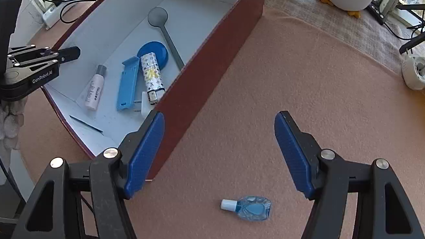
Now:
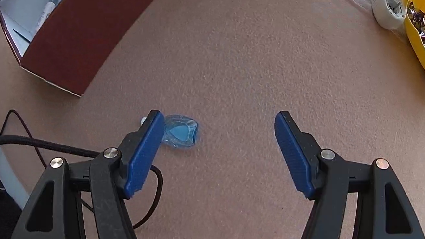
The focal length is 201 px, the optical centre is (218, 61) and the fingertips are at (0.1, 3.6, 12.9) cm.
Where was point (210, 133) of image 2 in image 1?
[278, 206]
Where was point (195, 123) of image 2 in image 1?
[268, 202]
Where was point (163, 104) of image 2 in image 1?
[238, 187]
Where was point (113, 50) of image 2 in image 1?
[182, 138]
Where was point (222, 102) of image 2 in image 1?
[288, 181]
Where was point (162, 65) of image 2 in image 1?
[234, 153]
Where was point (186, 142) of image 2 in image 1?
[260, 216]
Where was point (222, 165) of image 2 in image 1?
[286, 228]
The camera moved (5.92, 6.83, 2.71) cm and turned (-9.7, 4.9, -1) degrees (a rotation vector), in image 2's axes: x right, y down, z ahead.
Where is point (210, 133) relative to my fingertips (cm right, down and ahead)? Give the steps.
Same point in image 1: (278, 206)
Lens distortion: too large to triangulate
Depth by eye ≈ 18.9 cm
Right of the camera ≈ -0.8 cm
Down from the camera ≈ 7.2 cm
Offset = (right, down, depth) − fingertips = (-0.8, 7.2, 18.9) − (0.1, 3.6, 12.9) = (-0.9, 3.6, 6.0) cm
Between the fingers? no
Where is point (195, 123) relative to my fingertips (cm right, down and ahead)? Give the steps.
Same point in image 1: (268, 202)
Lens distortion: too large to triangulate
Depth by eye ≈ 18.1 cm
Right of the camera ≈ -2.2 cm
Down from the camera ≈ 5.9 cm
Offset = (right, down, depth) − fingertips = (-2.2, 5.9, 18.1) − (0.1, 3.6, 12.9) = (-2.3, 2.3, 5.2) cm
Between the fingers? no
